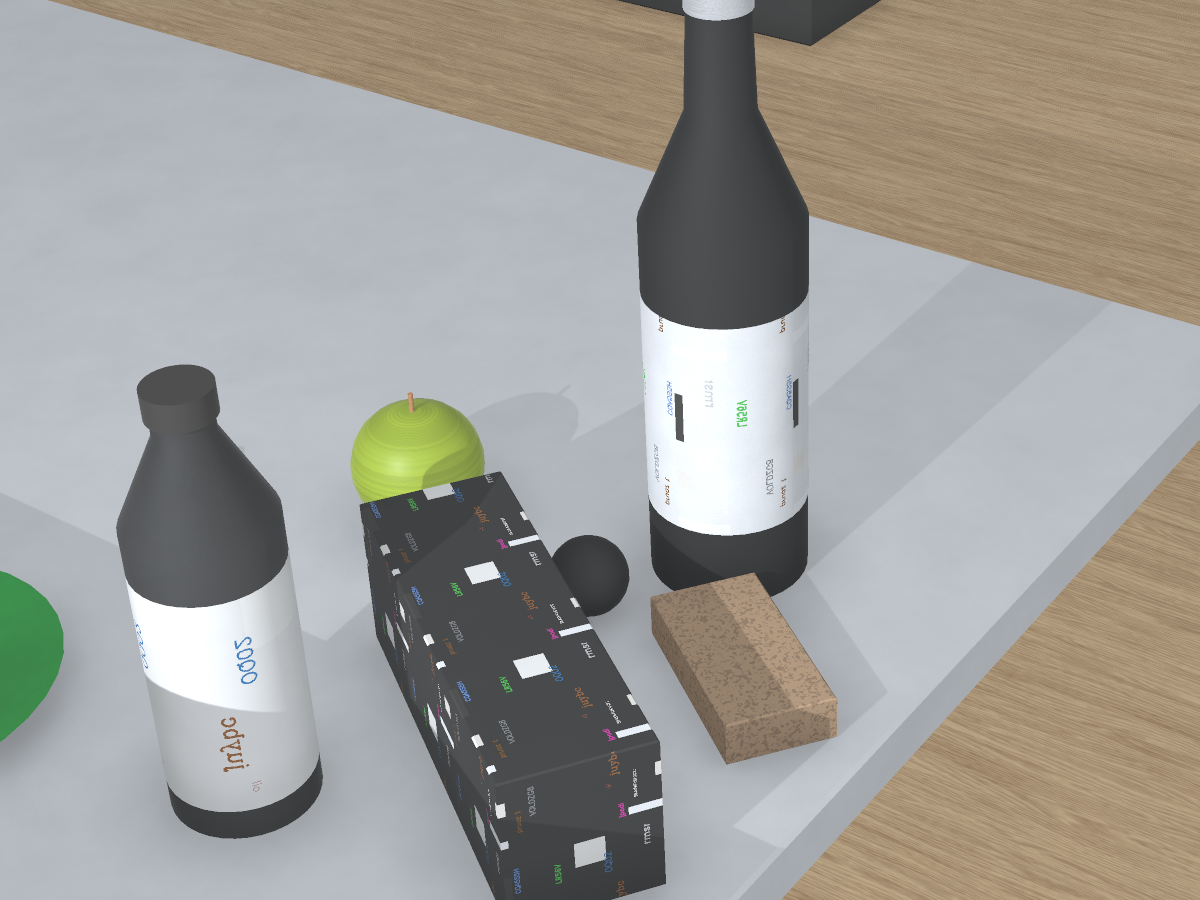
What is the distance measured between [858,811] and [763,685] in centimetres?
6.9

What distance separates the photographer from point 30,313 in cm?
133.7

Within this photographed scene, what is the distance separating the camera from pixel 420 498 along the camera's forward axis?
101.9 centimetres

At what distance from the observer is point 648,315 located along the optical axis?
3.307ft

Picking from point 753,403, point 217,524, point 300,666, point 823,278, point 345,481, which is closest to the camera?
point 217,524

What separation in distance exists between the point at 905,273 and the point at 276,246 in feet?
1.262

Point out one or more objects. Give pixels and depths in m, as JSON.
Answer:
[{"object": "box", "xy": [514, 696], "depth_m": 0.899}]

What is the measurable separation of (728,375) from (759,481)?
6.0cm

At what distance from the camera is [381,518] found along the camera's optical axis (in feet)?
3.305

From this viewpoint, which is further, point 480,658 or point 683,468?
point 683,468

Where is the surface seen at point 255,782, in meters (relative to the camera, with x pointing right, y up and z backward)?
(-0.142, -0.137, -0.935)

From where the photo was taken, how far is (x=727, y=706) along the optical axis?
0.972 m

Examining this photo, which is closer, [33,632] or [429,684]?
[429,684]

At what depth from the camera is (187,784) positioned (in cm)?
94.0

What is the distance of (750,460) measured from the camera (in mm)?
1025

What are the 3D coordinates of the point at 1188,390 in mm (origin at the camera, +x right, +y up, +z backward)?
(314, 32, -1206)

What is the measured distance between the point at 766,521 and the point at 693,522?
0.034 metres

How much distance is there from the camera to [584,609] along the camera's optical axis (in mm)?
1049
